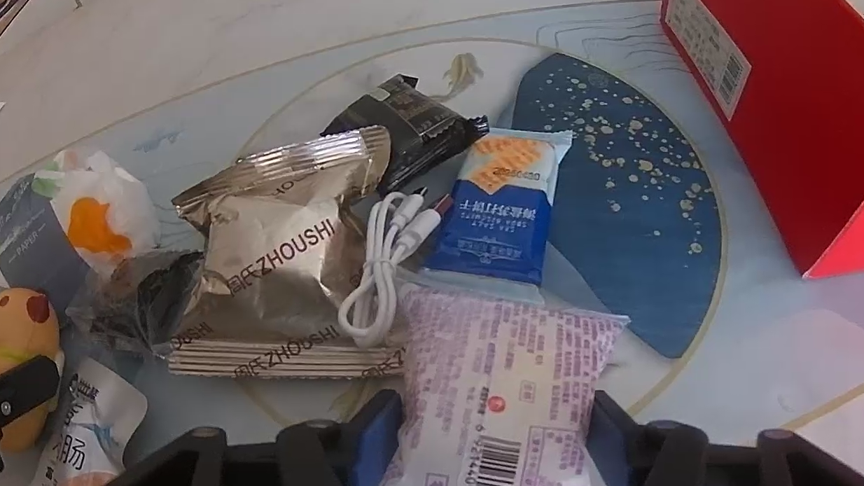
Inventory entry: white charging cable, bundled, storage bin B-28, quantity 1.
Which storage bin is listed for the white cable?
Bin B-28
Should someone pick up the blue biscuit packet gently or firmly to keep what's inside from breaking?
Gently
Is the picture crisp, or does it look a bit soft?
A bit soft
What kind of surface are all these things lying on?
A smooth, patterned tabletop
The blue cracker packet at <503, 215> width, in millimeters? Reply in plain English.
Probably around 42 mm.
